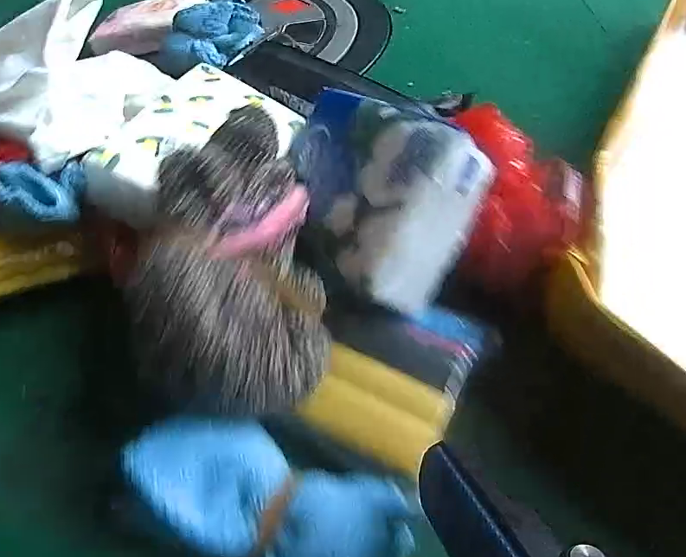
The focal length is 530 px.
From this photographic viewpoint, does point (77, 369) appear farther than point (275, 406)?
Yes

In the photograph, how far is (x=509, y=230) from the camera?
169mm

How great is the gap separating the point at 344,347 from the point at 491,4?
30.8cm

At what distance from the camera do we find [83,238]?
193mm

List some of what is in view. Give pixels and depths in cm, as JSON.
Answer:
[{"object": "blue cloth", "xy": [277, 522], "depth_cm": 12.5}, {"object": "grey furry toy", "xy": [223, 271], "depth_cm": 13.9}, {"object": "dark round disc", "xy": [320, 10], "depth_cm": 35.1}]

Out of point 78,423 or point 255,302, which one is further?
point 78,423

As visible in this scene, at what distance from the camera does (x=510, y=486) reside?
153mm

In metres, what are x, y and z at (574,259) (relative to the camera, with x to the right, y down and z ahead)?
(0.071, -0.006, 0.151)

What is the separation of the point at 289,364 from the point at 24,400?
0.121 metres

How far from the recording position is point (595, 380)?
0.171m

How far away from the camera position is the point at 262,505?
0.127 metres

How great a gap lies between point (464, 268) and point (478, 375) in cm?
3.7

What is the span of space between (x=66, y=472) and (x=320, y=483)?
0.097m

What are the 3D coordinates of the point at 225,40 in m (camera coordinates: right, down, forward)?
(-0.065, -0.147, 0.300)

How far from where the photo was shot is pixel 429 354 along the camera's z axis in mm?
146

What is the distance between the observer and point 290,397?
138mm

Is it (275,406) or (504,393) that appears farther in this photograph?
(504,393)

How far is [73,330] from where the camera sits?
20.0 centimetres
